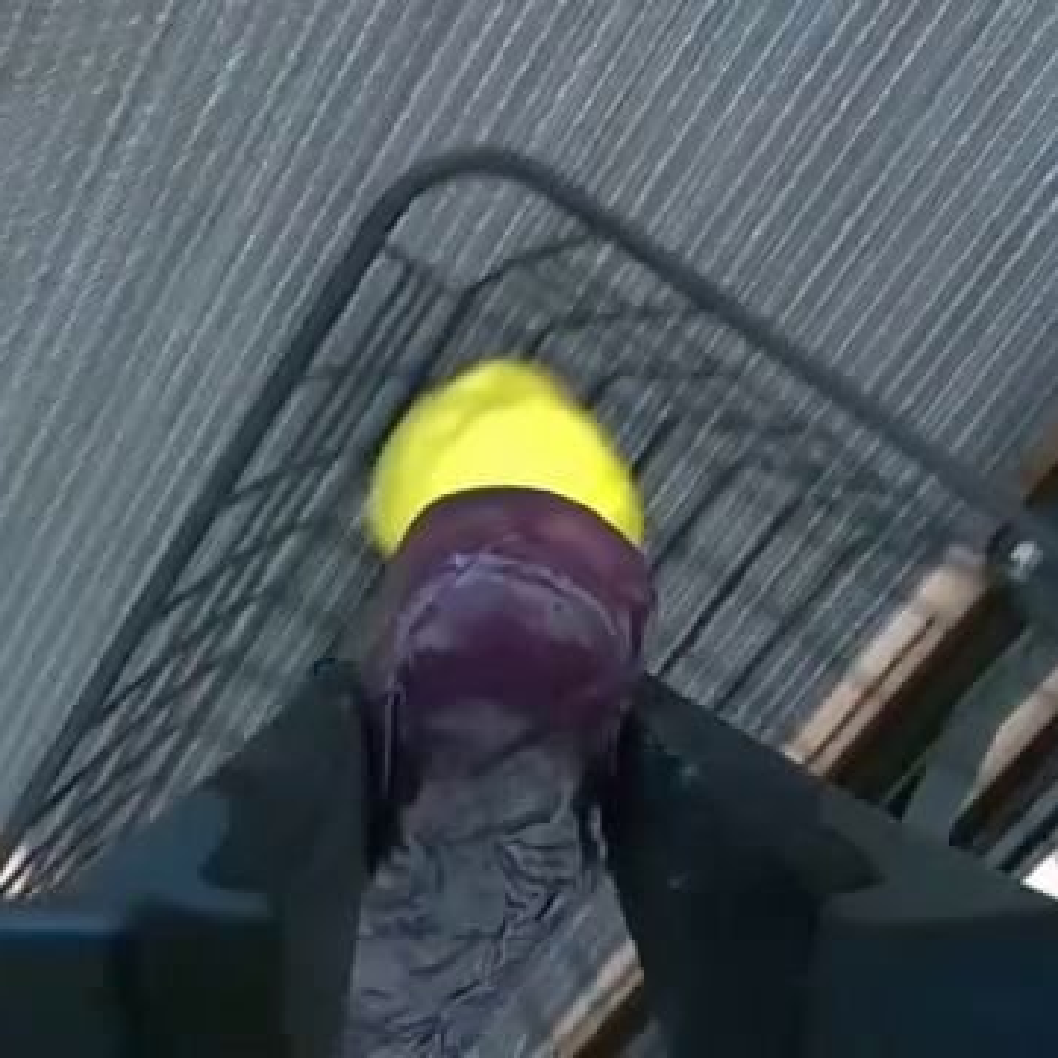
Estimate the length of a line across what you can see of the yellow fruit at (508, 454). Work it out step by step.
Real size ≈ 6.5 cm
Endpoints: (376, 462), (617, 448)
Size in the image = sqrt((617 - 376)^2 + (462 - 448)^2) = 241 px
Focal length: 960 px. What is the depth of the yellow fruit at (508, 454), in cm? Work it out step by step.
Distance from the camera = focal length * real size / size in the image = 960 * 6.5 / 241 = 25.9 cm
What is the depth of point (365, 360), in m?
0.30
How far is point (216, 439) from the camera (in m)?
0.30
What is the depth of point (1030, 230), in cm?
28.8
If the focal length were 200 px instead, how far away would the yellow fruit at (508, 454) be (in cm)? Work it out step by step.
Distance from the camera = focal length * real size / size in the image = 200 * 6.5 / 241 = 5.4 cm
